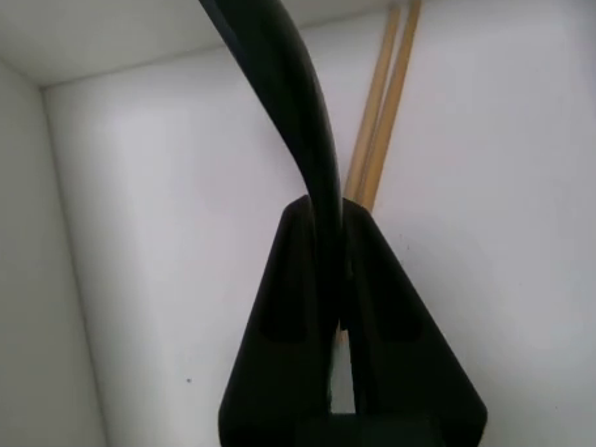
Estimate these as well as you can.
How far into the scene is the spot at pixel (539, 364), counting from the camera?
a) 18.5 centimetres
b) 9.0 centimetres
a)

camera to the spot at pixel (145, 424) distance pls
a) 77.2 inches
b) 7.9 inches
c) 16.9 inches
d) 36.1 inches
b)

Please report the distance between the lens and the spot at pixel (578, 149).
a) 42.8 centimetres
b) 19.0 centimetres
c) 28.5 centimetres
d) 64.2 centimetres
b)

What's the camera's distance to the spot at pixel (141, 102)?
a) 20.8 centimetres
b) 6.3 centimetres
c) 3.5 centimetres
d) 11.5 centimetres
a)

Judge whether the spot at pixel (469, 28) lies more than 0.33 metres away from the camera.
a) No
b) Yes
a)

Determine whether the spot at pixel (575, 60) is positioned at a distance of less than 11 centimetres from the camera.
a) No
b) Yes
a)

